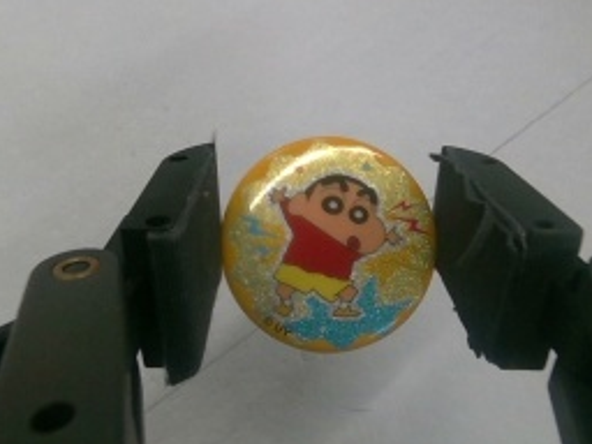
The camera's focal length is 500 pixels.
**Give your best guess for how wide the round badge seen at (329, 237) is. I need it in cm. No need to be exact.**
For the round badge seen at (329, 237), the width is 4 centimetres.

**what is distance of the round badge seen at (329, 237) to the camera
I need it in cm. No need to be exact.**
From where the picture was taken, the round badge seen at (329, 237) is about 9 centimetres away.

